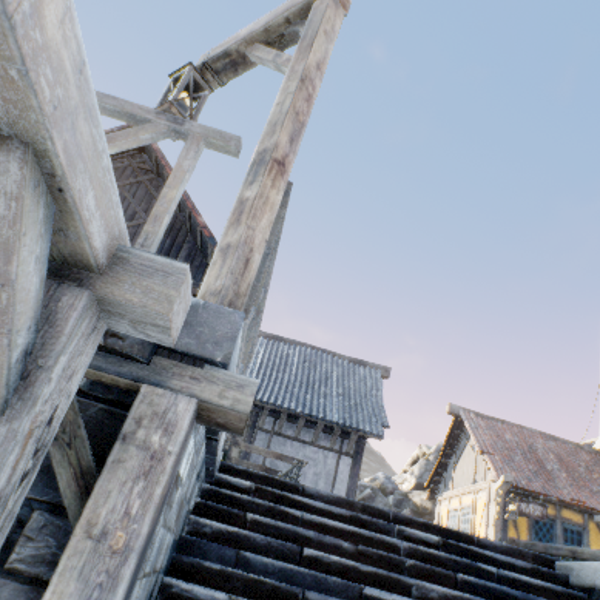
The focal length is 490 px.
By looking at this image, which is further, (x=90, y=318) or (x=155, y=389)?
(x=155, y=389)

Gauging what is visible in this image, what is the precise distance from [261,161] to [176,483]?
75.1 inches

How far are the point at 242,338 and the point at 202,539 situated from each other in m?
2.68

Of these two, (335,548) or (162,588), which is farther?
(335,548)

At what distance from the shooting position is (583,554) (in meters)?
5.87

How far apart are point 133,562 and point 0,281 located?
1170mm

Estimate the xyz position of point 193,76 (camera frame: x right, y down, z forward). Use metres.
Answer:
(-0.91, -1.88, 4.27)

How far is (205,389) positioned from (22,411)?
101 centimetres

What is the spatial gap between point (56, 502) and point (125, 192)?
864cm

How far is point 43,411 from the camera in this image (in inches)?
54.6

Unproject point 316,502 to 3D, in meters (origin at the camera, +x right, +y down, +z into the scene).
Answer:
(0.19, 2.36, 5.62)

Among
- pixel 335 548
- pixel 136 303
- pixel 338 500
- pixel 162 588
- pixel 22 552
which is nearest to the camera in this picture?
pixel 136 303

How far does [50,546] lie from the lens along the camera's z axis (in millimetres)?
1833

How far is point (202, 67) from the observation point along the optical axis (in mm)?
4559

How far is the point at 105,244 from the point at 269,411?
499 inches

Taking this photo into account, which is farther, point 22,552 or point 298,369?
point 298,369

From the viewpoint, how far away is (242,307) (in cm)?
257

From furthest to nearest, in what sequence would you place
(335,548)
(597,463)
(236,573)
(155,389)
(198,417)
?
1. (597,463)
2. (335,548)
3. (236,573)
4. (198,417)
5. (155,389)

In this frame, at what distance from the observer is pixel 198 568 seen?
4020 mm

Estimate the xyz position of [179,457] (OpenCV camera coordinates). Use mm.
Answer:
(-537, 703, 2145)

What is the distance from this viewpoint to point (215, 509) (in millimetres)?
4945

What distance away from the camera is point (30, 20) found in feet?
2.90

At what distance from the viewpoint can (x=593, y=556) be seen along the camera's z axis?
5.79 meters
